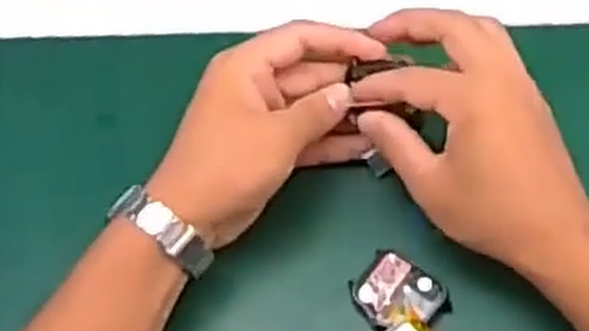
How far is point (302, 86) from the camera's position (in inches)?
19.27

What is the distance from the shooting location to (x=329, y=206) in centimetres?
51.2

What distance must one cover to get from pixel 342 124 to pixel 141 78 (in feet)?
0.540

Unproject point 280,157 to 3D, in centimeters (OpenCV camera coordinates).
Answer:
(-0.7, -0.4, 47.1)

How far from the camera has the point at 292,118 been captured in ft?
1.564

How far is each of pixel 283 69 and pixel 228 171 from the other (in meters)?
0.062

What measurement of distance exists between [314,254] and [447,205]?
0.315 ft

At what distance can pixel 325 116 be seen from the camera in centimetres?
48.6

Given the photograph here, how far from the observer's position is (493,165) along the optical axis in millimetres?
422

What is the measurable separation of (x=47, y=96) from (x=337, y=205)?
0.189 m

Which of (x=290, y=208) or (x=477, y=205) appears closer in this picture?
(x=477, y=205)

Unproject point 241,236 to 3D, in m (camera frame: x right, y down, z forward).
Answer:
(-0.027, 0.037, 0.497)

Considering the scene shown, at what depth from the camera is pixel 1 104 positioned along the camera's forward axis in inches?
22.16

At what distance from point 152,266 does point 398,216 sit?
13.5 cm

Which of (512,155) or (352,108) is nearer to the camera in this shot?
(512,155)

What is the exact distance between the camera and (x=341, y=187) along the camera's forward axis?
0.514 m

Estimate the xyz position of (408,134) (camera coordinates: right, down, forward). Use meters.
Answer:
(0.056, -0.015, 0.458)

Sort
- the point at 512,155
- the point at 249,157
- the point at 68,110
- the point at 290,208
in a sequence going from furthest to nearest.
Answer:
1. the point at 68,110
2. the point at 290,208
3. the point at 249,157
4. the point at 512,155

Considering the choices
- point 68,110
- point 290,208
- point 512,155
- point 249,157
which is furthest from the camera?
point 68,110

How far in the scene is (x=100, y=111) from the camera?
0.588 meters

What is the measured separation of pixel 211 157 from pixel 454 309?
14.3cm

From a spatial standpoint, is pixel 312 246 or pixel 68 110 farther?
pixel 68 110

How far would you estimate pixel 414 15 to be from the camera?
469 mm
